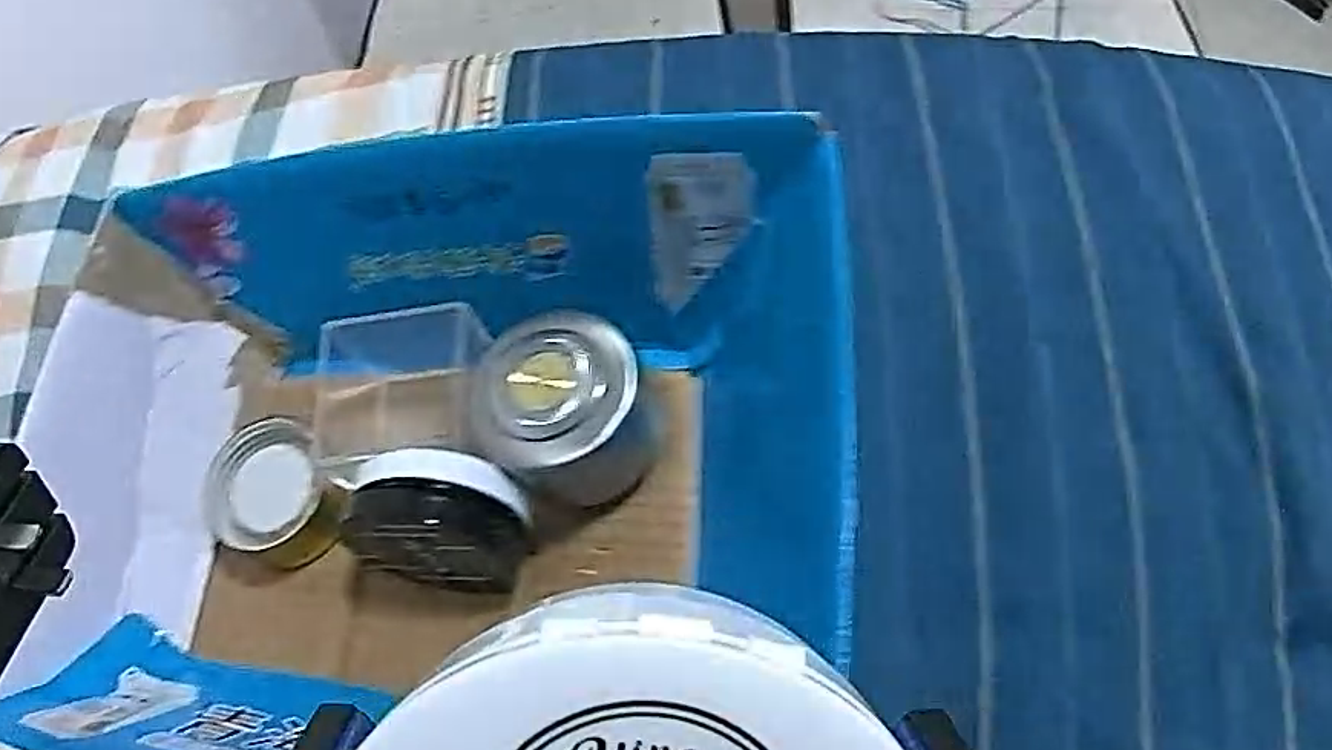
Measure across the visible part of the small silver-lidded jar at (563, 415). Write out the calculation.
True size ~ 6.8 cm
Endpoints: (520, 479), (620, 332)
Size in pixels = sqrt((620 - 520)**2 + (479 - 332)**2) = 178 px
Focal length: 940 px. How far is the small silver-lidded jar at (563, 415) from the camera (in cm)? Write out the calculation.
Depth = focal length * true size / size in pixels = 940 * 6.8 / 178 = 35.9 cm
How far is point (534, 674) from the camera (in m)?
0.085
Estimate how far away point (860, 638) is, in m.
0.356
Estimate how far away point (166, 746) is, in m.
0.320
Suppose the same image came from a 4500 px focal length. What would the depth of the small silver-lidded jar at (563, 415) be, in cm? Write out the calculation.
Depth = focal length * true size / size in pixels = 4500 * 6.8 / 178 = 171.9 cm
